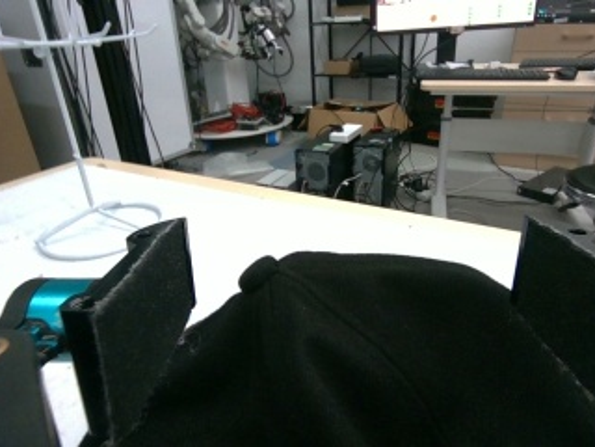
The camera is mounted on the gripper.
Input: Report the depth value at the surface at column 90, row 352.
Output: It's roughly 6.3 cm from the lens.
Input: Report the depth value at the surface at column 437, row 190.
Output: It's roughly 189.0 cm from the lens.
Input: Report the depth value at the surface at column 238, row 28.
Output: It's roughly 307.7 cm from the lens.
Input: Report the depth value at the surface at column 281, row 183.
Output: It's roughly 200.8 cm from the lens.
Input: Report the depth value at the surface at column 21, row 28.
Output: It's roughly 199.4 cm from the lens.
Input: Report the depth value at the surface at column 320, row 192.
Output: It's roughly 177.5 cm from the lens.
